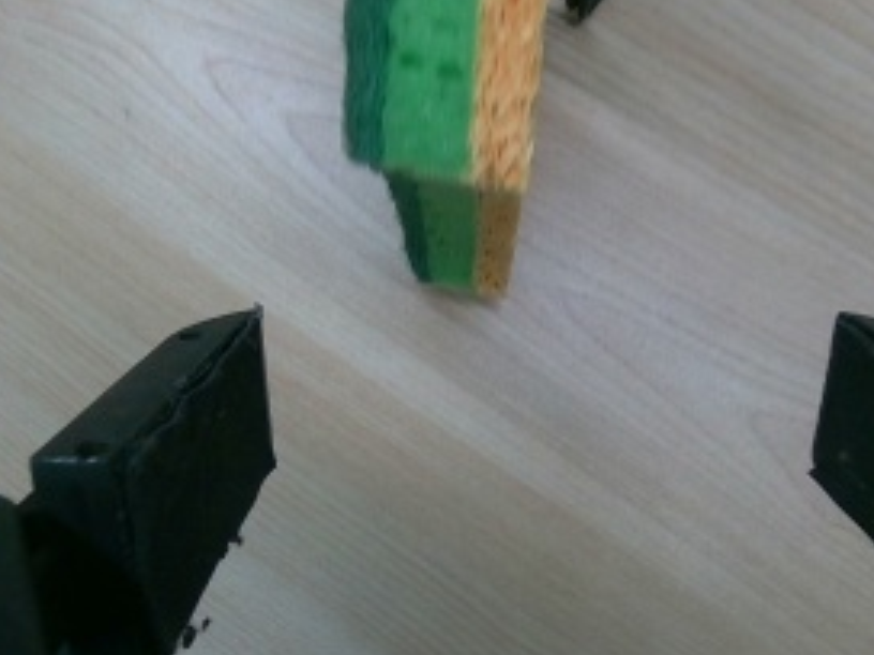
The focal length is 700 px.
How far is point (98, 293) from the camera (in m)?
0.188
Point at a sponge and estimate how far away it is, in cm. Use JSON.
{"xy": [445, 94], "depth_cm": 9.4}
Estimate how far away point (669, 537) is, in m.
0.180
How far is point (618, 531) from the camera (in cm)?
18.0
